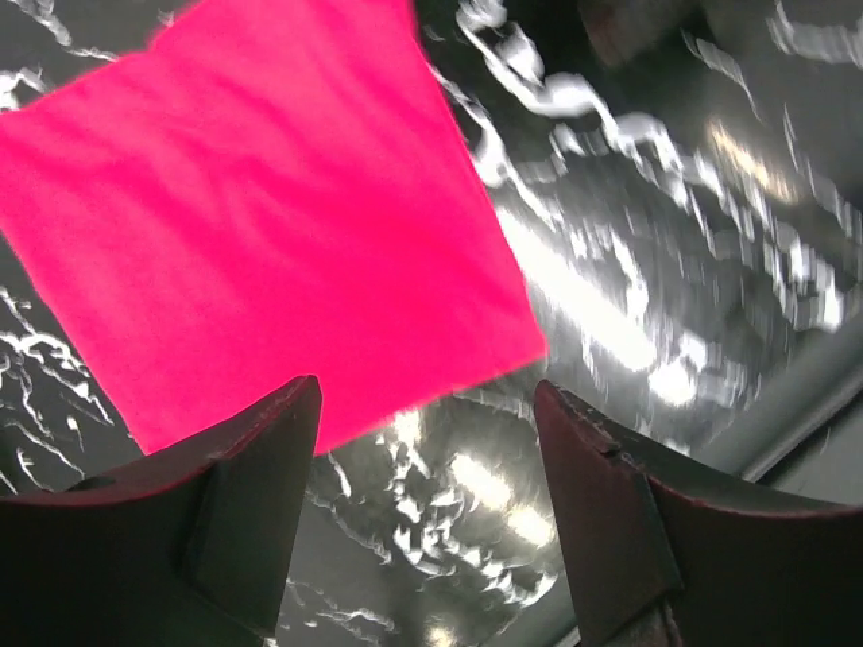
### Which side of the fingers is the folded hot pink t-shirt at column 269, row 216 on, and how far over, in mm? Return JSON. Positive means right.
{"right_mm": -76}

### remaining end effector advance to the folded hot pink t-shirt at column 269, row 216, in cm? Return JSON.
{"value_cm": 11.7}

